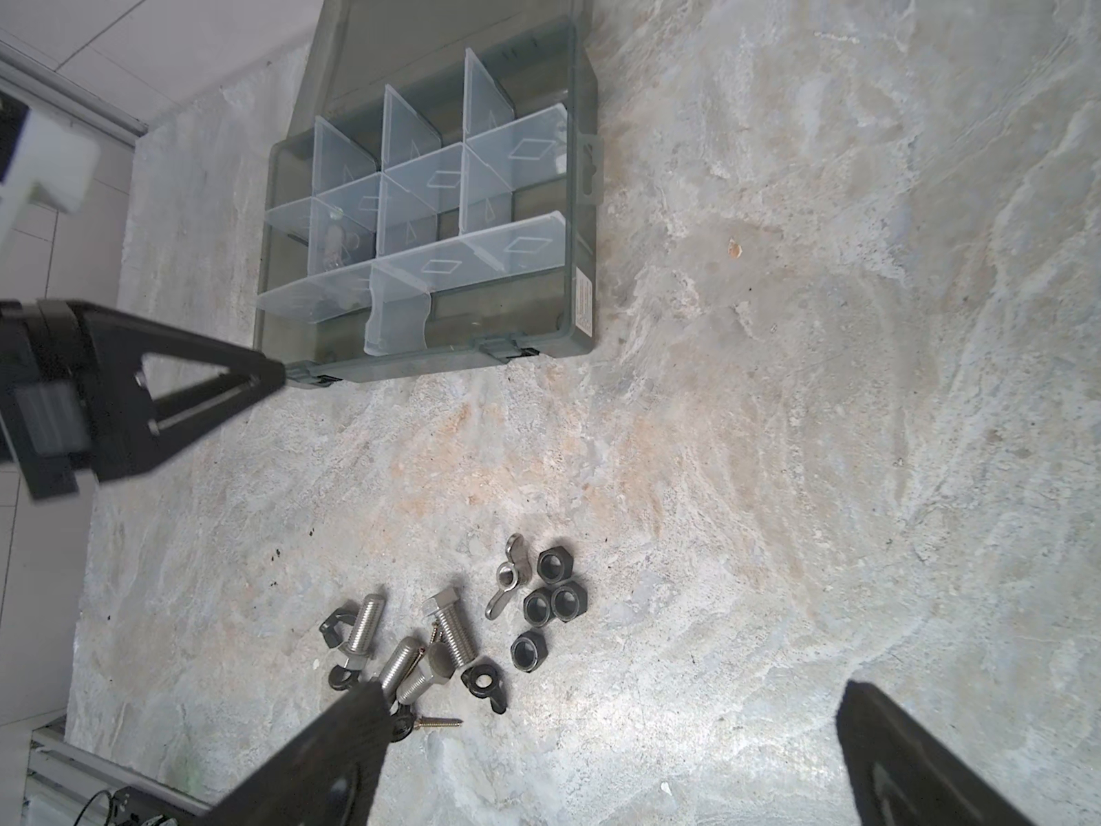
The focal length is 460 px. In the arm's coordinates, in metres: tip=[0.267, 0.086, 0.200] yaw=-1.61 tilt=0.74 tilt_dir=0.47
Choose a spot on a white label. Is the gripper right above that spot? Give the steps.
White label: pixel (580, 282)
Where the gripper would land: (738, 590)
Gap right in the image ~ -0.082 m
Gap up in the image ~ 0.173 m
Image right, in the arm's axes = (cos(yaw), sin(yaw)) = (cos(-1.61), sin(-1.61)) = (-0.039, -0.999)
Image up, in the arm's axes = (-sin(yaw), cos(yaw)) = (0.999, -0.039)
Move = gap right * image right + gap up * image up = -0.082 * (-0.039, -0.999) + 0.173 * (0.999, -0.039) = (0.176, 0.075) m
Goal = tip + move = (0.267, 0.086) + (0.176, 0.075) = (0.443, 0.161) m
Distance to move = sqrt(0.176**2 + 0.075**2) = 0.191 m
Lined up (within 0.02 m)? 0.191 >= 0.02, so no
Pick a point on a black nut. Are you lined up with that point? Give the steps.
Black nut: pixel (530, 646)
Where the gripper would land: (738, 590)
Gap right in the image ~ -0.140 m
Gap up in the image ~ -0.040 m
Image right, in the arm's axes = (cos(yaw), sin(yaw)) = (cos(-1.61), sin(-1.61)) = (-0.039, -0.999)
Image up, in the arm's axes = (-sin(yaw), cos(yaw)) = (0.999, -0.039)
Move = gap right * image right + gap up * image up = -0.140 * (-0.039, -0.999) + (-0.040) * (0.999, -0.039) = (-0.035, 0.141) m
Goal = tip + move = (0.267, 0.086) + (-0.035, 0.141) = (0.232, 0.227) m
Distance to move = sqrt((-0.035)**2 + 0.141**2) = 0.145 m
Lined up (within 0.02 m)? 0.145 >= 0.02, so no
